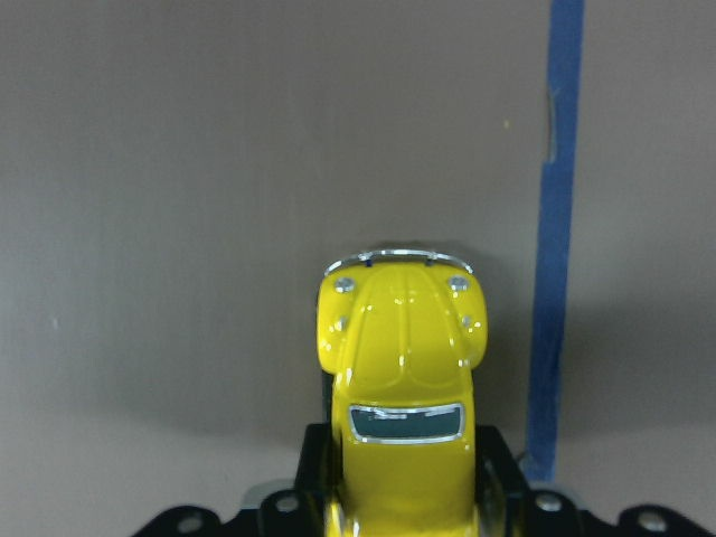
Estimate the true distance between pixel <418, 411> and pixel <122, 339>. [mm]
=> About 91 mm.
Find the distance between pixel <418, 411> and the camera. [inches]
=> Roughly 5 in from the viewpoint.
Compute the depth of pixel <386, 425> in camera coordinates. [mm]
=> About 127 mm.
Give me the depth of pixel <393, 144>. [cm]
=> Roughly 15 cm.
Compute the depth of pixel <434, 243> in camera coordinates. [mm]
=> Its depth is about 155 mm.
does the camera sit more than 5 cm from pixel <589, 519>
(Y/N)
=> Y.
